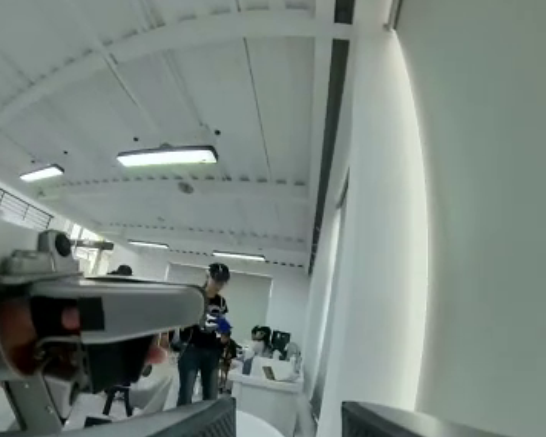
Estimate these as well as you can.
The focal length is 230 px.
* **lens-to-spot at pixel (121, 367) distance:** 13.8 cm
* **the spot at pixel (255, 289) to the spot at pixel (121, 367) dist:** 468.0 cm
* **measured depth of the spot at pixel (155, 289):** 13.0 cm
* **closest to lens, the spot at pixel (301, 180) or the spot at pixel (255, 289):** the spot at pixel (301, 180)
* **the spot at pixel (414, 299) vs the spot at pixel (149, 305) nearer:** the spot at pixel (149, 305)
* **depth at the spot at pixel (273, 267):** 467.8 cm
